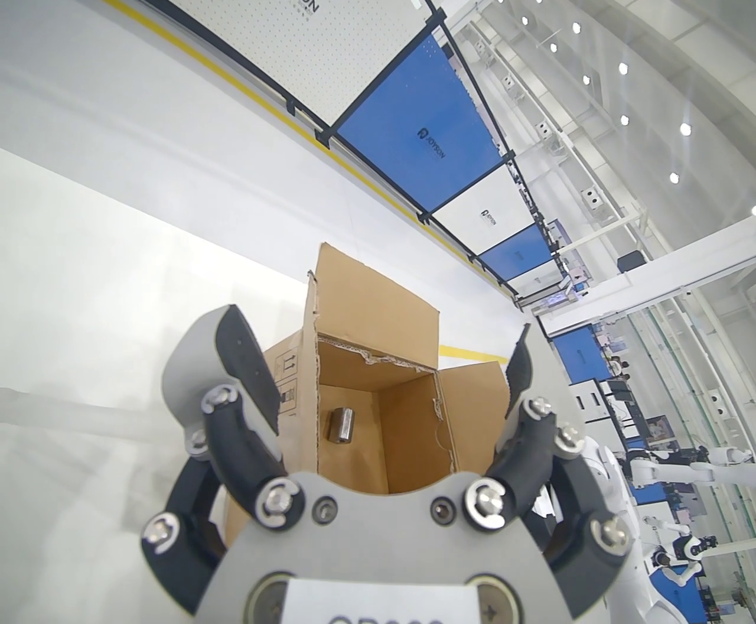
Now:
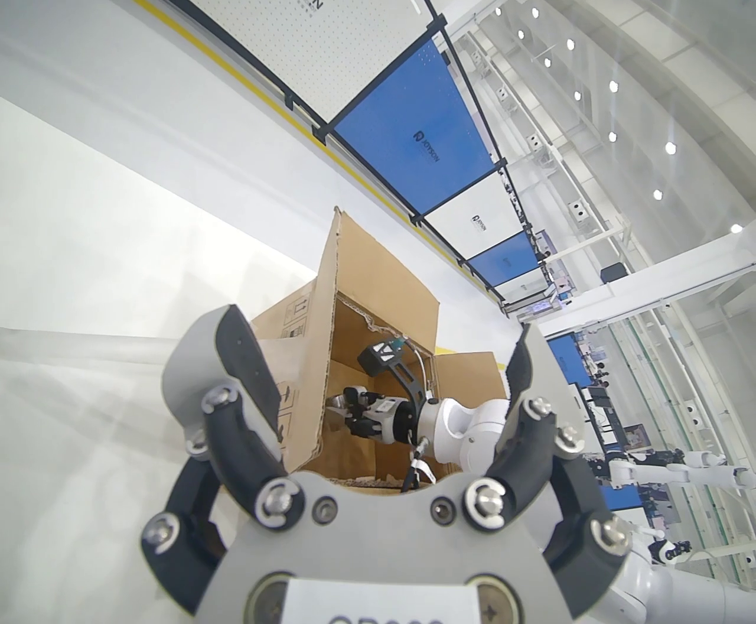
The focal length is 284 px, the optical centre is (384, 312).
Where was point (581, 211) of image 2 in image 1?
[595, 199]
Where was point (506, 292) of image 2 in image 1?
[519, 285]
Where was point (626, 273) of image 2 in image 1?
[644, 261]
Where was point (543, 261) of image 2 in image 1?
[557, 252]
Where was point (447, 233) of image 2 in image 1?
[456, 230]
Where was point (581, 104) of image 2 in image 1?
[590, 88]
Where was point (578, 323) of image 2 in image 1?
[595, 314]
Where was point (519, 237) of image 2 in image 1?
[531, 230]
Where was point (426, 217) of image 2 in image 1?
[434, 215]
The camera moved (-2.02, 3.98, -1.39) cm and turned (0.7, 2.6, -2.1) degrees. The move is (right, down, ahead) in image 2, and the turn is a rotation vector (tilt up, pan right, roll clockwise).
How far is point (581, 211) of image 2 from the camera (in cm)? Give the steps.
Match in image 1: (595, 199)
Lens distortion: too large to triangulate
Depth ≈ 665.8 cm
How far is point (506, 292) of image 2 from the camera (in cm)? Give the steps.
Match in image 1: (519, 285)
Lens distortion: small
Corrected for the turn = (519, 285) rotated by (-0.7, -2.6, 2.1) degrees = (504, 294)
Disparity in x = 504 - 506 = -2 px, too small to triangulate
Depth ≈ 547.4 cm
